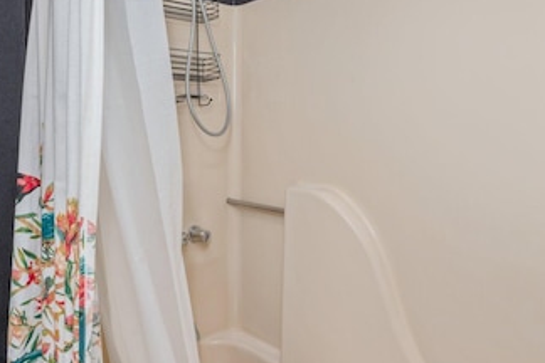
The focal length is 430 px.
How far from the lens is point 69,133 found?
0.95 m

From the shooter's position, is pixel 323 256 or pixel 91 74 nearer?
pixel 91 74

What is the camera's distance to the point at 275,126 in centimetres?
175

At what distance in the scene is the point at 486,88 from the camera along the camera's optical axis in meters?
1.22

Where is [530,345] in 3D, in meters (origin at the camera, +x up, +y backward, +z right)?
(-0.40, -1.21, 0.63)

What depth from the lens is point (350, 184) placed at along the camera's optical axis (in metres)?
1.52

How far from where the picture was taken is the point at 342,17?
4.93 feet

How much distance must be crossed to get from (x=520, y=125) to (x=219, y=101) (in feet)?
3.61

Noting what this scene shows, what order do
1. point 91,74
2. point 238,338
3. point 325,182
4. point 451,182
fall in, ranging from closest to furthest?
point 91,74, point 451,182, point 325,182, point 238,338

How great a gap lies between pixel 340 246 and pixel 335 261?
0.06 metres

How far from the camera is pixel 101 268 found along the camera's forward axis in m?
1.13

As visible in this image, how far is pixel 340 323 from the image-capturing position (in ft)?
4.91

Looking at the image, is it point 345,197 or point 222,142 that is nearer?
point 345,197

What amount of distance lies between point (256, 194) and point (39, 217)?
2.93ft

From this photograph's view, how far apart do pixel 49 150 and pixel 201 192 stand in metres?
0.80

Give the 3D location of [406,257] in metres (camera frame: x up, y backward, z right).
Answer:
(-0.23, -1.40, 0.39)

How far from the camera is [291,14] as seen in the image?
5.41 feet

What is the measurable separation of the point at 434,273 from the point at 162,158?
855 millimetres

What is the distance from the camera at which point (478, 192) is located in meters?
1.26

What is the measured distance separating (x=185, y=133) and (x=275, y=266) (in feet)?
2.14

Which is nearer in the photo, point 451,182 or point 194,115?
point 451,182

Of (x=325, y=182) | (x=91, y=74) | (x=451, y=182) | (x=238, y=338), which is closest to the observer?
(x=91, y=74)

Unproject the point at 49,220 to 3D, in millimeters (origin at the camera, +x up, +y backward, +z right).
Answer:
(-104, -1085, -596)
